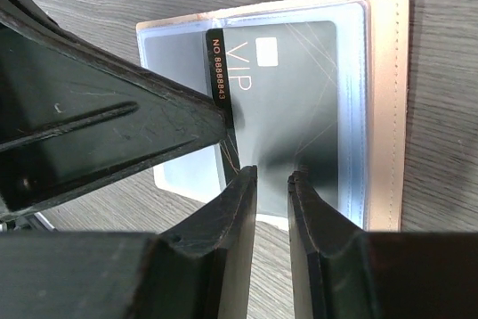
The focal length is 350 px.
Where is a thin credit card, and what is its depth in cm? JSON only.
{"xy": [279, 69], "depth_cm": 14.1}
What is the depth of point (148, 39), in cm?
19.2
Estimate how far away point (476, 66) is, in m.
0.112
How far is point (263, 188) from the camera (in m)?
0.160
